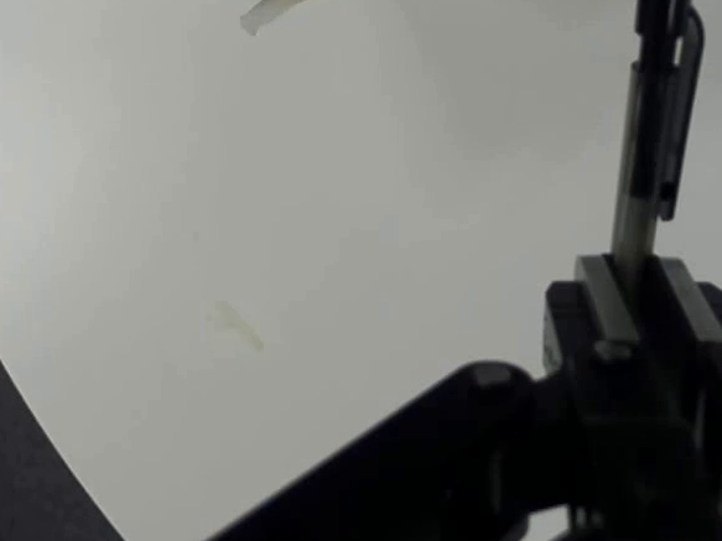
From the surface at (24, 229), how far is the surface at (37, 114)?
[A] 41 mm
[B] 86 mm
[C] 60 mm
[B] 86 mm
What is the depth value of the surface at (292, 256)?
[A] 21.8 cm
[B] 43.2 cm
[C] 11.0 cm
[B] 43.2 cm
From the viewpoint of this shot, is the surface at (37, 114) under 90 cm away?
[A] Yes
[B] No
[A] Yes
